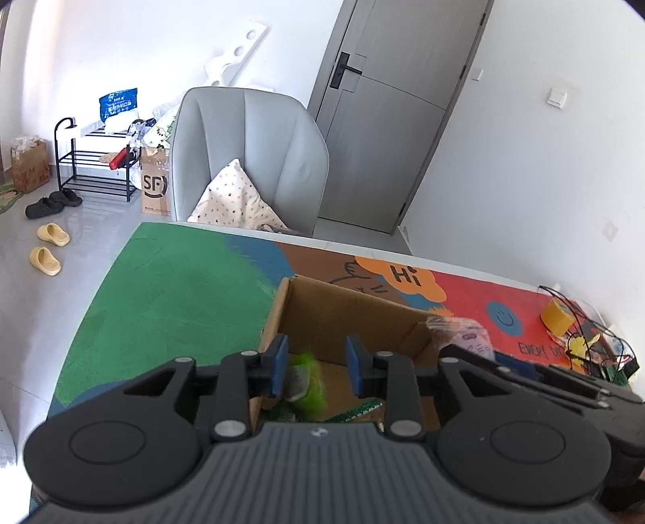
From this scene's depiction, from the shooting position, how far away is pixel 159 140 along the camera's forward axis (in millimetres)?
1299

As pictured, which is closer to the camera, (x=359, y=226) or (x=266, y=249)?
(x=266, y=249)

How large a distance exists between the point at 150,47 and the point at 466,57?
1.97 meters

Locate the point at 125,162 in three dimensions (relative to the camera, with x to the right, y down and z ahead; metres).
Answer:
(-1.184, -0.661, 1.488)

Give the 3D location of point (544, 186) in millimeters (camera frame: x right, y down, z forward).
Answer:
(943, -345, 947)

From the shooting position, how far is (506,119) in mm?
1171

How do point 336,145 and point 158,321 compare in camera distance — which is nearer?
point 158,321

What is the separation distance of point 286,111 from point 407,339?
751 mm

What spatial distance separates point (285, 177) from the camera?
0.86 meters

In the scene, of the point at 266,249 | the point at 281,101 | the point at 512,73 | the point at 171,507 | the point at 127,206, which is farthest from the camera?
the point at 127,206

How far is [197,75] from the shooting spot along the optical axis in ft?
4.56

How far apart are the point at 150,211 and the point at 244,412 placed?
1.85 m

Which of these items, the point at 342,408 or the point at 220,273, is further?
the point at 220,273

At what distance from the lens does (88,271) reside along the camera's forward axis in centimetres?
117.1

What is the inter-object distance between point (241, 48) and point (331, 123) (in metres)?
0.73

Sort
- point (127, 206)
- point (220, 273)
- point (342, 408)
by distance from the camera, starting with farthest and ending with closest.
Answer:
point (127, 206), point (220, 273), point (342, 408)

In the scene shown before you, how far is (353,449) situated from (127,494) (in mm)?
46

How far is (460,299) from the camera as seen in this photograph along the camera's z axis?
49.5 cm

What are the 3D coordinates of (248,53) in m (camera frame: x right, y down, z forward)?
(-0.392, -1.223, 1.344)

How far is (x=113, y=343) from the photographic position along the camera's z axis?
24.9 cm

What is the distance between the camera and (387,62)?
1.45 m

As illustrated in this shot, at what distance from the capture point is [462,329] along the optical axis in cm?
18.0

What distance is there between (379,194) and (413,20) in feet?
4.10
